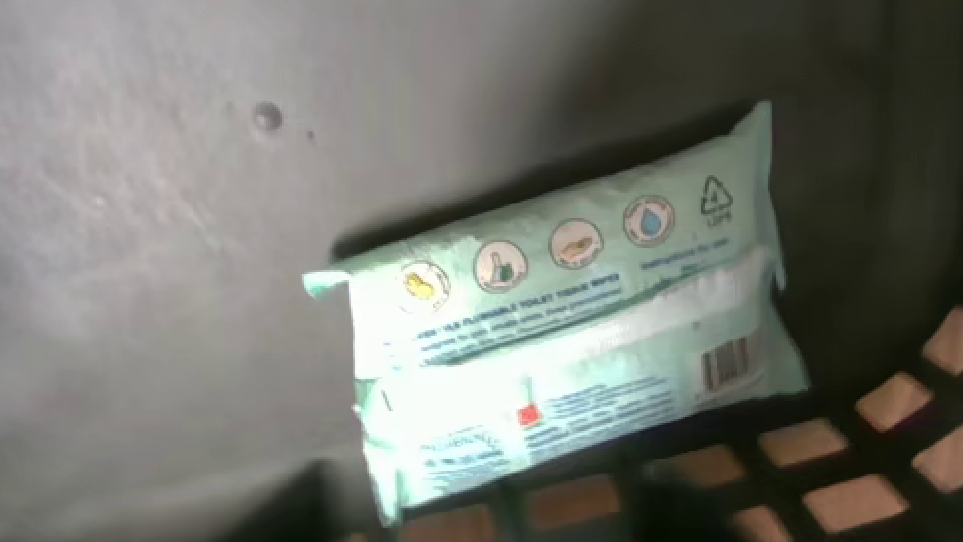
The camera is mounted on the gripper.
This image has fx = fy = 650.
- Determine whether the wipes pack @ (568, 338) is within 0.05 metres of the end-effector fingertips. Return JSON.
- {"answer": false}
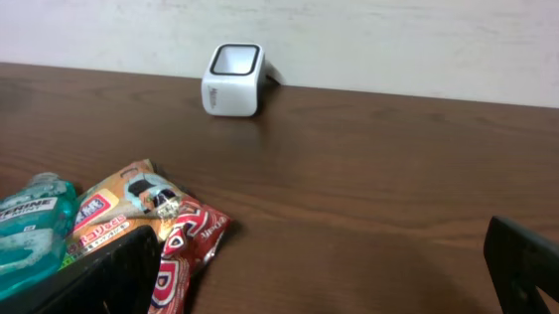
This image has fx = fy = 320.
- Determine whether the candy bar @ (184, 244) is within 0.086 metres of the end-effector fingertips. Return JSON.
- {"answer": false}
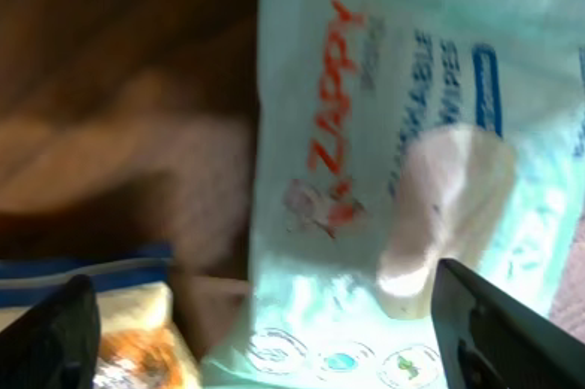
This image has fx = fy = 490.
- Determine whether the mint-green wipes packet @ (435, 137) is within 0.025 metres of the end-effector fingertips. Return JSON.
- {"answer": false}
